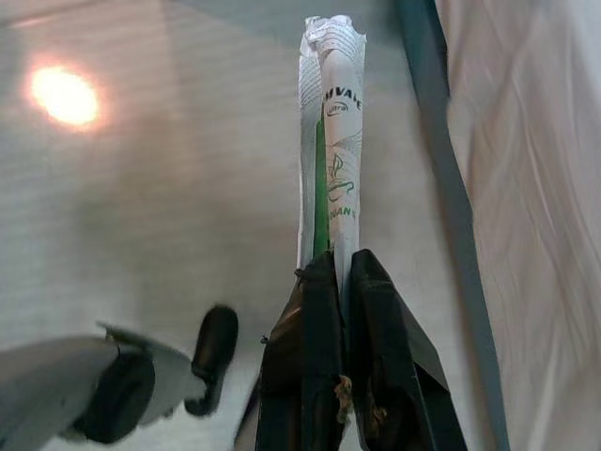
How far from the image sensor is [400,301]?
77mm

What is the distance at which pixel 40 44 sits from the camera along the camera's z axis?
871mm

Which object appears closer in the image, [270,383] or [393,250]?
[270,383]

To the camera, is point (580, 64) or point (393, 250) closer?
point (580, 64)

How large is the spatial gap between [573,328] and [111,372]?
36.4 centimetres

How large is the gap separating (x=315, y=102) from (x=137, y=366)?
0.32m

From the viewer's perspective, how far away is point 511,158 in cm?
30.2

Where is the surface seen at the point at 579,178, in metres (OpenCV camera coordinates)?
(0.180, -0.028, 0.245)

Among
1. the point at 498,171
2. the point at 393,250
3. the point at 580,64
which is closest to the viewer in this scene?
the point at 580,64

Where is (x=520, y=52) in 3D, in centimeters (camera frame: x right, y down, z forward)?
(15.8, -12.3, 27.4)

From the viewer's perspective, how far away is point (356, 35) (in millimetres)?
128

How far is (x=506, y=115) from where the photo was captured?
29.8cm

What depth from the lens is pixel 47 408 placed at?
0.864ft

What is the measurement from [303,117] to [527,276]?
0.27 meters

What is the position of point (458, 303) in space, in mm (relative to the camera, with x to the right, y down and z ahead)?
(262, 136, 634)

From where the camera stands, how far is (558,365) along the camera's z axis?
291mm

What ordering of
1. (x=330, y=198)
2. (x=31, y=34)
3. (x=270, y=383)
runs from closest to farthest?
1. (x=270, y=383)
2. (x=330, y=198)
3. (x=31, y=34)

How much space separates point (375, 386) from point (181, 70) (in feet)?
2.92

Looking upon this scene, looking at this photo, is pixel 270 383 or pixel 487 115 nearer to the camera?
pixel 270 383

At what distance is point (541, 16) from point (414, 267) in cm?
45.2

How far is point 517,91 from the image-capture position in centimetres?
28.2

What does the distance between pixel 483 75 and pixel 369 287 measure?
1.014ft

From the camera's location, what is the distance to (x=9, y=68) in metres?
0.86
